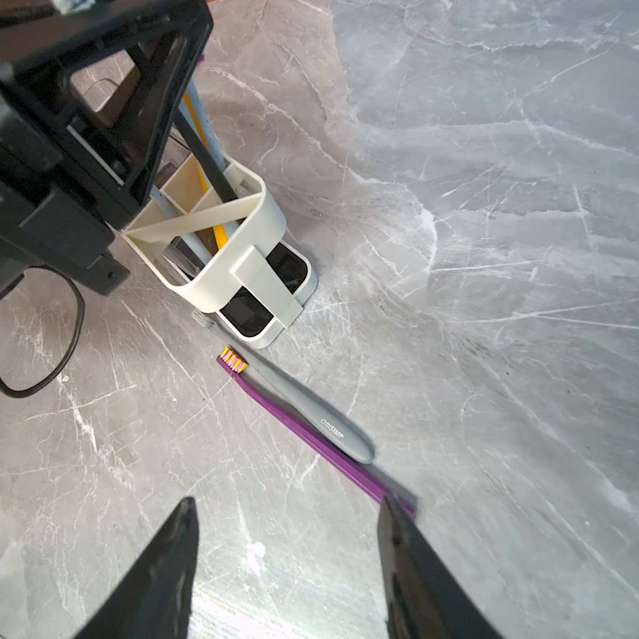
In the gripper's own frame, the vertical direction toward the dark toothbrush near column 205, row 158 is up.
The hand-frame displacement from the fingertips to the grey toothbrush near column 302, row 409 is 9 mm to the right, 91 mm down and 144 mm forward.
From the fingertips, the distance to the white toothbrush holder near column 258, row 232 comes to 154 mm.
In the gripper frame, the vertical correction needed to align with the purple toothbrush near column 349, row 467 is 104 mm down.
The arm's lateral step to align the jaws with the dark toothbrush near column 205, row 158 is 47 mm to the left.
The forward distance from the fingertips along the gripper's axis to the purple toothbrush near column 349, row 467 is 107 mm.
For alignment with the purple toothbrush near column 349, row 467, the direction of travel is right.
